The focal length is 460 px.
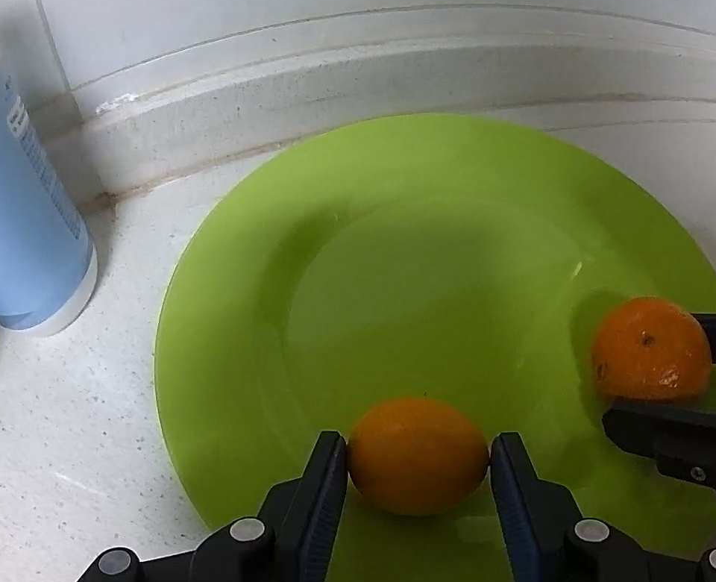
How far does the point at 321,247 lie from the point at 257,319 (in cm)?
4.1

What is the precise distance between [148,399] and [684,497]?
7.46 inches

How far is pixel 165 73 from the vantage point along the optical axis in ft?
0.633

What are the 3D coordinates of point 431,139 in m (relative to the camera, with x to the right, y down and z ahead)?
(0.033, -0.071, 0.205)

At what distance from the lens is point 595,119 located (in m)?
0.254

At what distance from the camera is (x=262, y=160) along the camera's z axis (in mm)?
231

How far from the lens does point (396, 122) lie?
20.7 centimetres

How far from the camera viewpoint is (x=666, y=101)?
280 mm

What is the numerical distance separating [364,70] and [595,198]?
0.426ft

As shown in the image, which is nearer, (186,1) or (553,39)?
(186,1)

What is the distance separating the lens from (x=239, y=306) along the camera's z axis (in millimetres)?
159

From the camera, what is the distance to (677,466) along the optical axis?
91 millimetres

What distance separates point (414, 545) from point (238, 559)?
6.5cm

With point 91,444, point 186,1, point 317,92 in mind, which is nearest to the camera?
point 91,444

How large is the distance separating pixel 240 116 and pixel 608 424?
0.210 meters

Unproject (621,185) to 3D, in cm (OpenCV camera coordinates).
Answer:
(12.2, -5.2, 18.6)

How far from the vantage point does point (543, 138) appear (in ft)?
0.665

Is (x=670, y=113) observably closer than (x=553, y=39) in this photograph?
No

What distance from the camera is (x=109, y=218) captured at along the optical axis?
21.2 cm

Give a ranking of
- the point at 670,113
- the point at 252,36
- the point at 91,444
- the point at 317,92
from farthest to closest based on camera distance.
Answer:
1. the point at 670,113
2. the point at 317,92
3. the point at 252,36
4. the point at 91,444

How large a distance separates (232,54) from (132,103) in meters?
0.054

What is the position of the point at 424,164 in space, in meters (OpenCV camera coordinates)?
(0.029, -0.058, 0.201)

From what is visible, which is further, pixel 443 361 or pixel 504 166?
pixel 504 166
